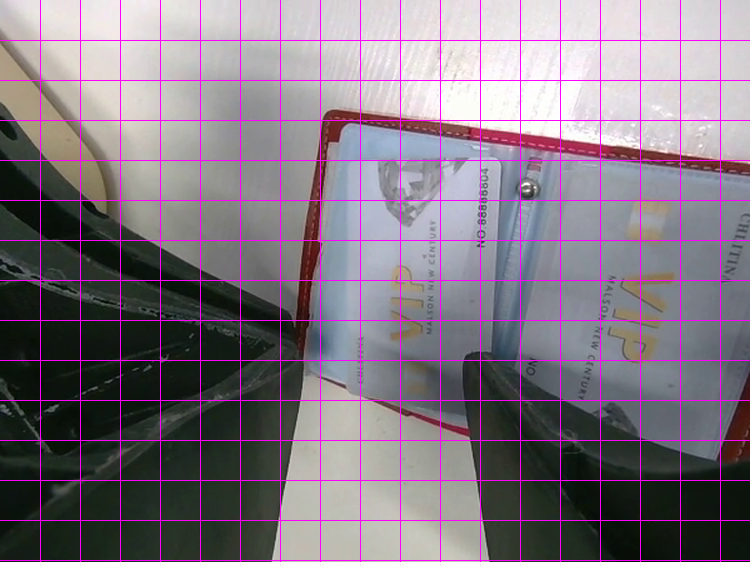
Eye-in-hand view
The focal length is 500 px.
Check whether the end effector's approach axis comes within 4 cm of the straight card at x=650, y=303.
no

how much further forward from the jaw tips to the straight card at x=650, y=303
roughly 0.9 cm

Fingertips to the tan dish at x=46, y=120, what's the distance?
roughly 22.0 cm

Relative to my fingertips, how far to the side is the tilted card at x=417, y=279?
right: 1.2 cm

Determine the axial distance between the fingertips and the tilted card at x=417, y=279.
roughly 3.4 cm

